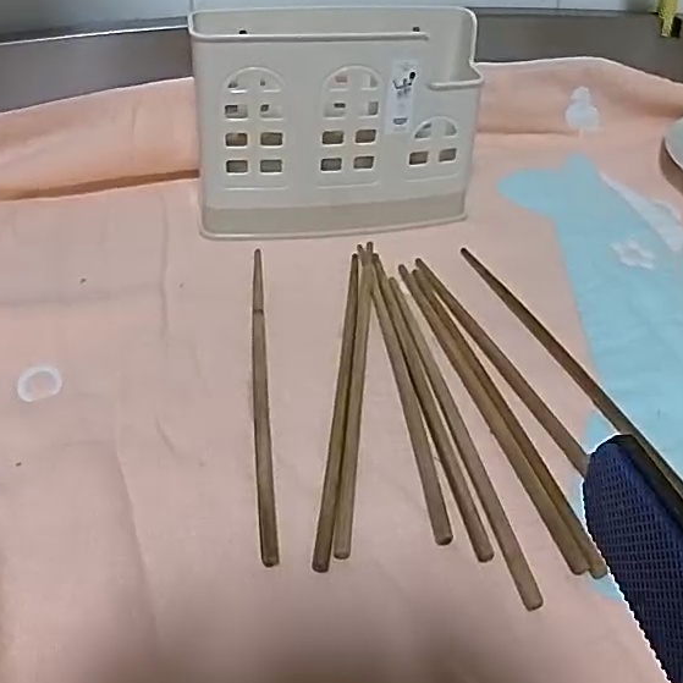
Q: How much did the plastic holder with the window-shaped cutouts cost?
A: I can't tell its price from the photo.
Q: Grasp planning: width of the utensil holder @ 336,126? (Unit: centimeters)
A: approx. 19.0 cm
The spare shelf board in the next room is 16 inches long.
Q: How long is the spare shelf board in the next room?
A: 16 inches.
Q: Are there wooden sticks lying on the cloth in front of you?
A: Yes, there are.
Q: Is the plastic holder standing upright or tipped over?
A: The plastic holder is standing upright.
